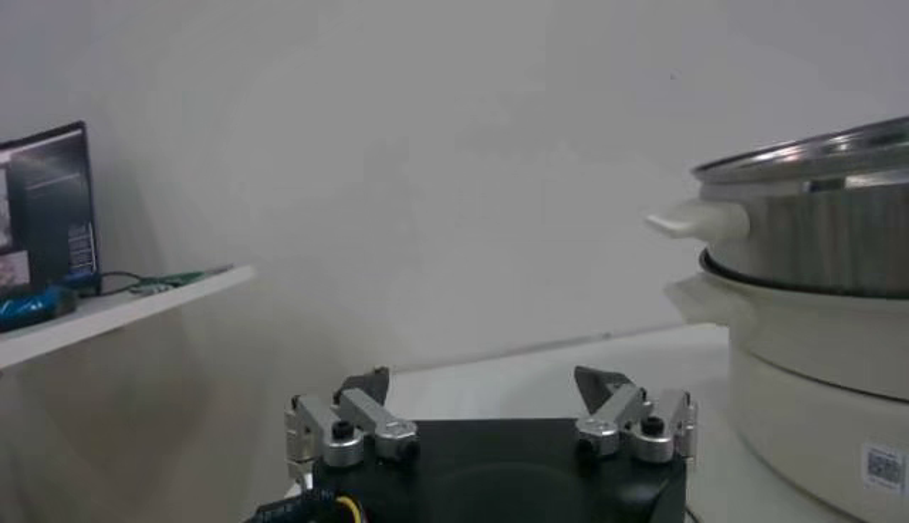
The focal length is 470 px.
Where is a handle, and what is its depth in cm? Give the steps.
Location: (705, 220)
Endpoints: (651, 216), (748, 225)
Size in pixels = √((748 − 651)² + (225 − 216)²) = 97 px
True size ≈ 6.5 cm
Distance from the camera = focal length × true size ÷ size in pixels = 470 × 6.5 ÷ 97 = 31.5 cm
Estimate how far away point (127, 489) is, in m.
0.84
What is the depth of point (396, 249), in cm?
68.0
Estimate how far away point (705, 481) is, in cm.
33.9
